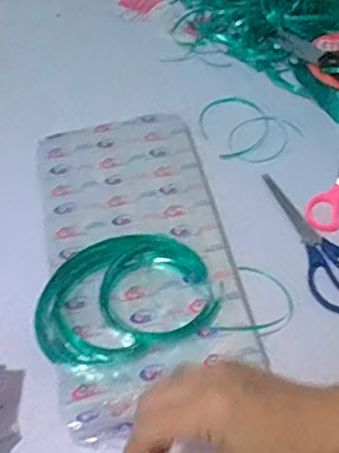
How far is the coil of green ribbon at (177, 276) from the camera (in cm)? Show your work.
Endpoints: (35, 312), (268, 325)
Real span ≈ 19.8 cm
Span in pixels = sqrt((268 - 35)^2 + (325 - 312)^2) = 233 px
Focal length ≈ 600 px
Depth = focal length * real span / span in pixels = 600 * 19.8 / 233 = 51.0 cm
